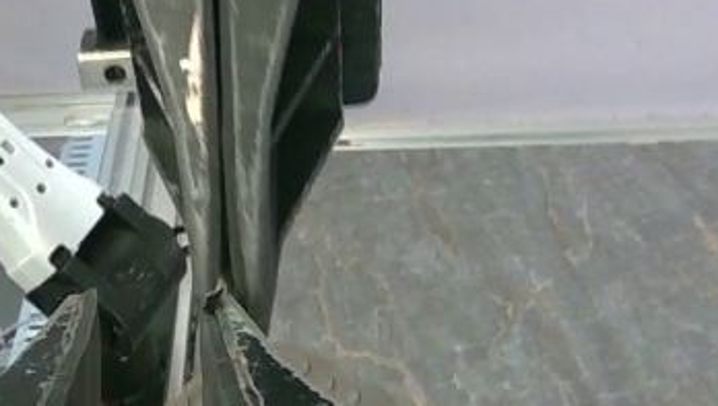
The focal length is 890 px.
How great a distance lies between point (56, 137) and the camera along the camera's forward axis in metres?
0.764

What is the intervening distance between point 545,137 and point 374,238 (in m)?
0.182

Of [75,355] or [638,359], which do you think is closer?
[75,355]

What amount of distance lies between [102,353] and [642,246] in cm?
40.2

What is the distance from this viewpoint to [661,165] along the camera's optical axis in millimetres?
761

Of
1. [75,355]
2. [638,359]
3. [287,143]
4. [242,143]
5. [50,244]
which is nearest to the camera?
[75,355]

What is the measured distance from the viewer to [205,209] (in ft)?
0.556

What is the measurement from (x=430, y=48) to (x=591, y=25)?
0.129 metres

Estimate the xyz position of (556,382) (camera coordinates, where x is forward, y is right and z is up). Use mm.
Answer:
(616, 122, -116)

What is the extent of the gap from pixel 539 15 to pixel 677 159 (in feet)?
0.516

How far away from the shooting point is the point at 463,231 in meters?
0.706

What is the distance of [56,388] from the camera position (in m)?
0.095

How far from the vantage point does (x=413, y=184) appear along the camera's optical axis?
74.0 cm

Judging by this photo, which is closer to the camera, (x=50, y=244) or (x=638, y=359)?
(x=50, y=244)

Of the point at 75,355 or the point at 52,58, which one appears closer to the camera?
the point at 75,355

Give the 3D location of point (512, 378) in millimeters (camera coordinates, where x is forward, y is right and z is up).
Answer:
(616, 95, -114)

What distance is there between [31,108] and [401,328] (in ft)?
1.320

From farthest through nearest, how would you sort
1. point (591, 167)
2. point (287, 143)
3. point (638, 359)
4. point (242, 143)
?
point (591, 167) → point (638, 359) → point (287, 143) → point (242, 143)

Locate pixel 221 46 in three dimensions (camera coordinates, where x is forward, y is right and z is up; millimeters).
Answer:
(175, -27, 31)

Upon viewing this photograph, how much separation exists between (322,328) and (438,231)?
127mm

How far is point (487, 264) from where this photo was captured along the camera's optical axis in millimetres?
683

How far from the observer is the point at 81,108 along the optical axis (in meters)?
0.792

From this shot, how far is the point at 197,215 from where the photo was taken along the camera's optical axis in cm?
17.0
